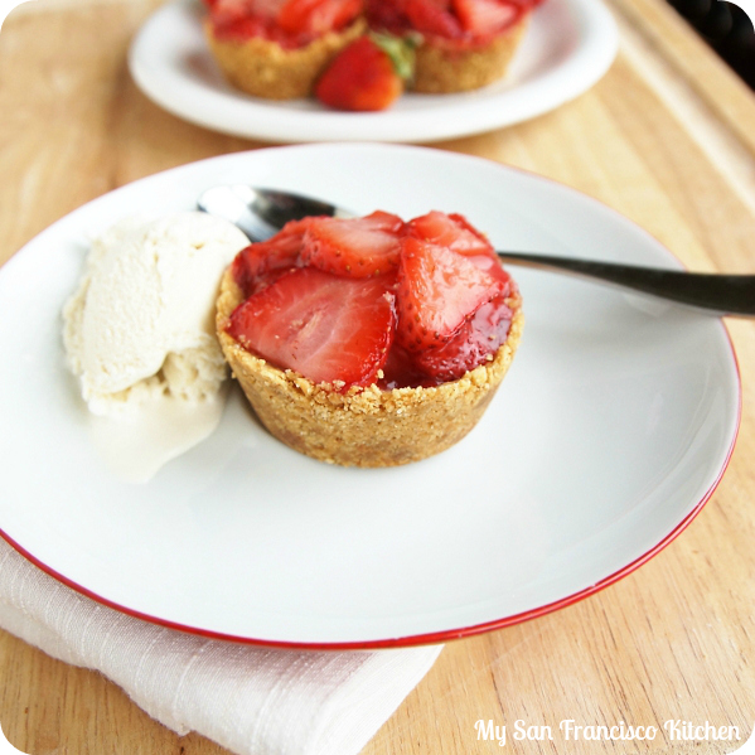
the scoop of vanilla ice cream major axis length = 60 mm
breadth of the scoop of vanilla ice cream = 42 mm
breadth of the sliced strawberry at (319, 325) = 27 mm
the second strawberry tart at (371, 333) width across = 76 mm
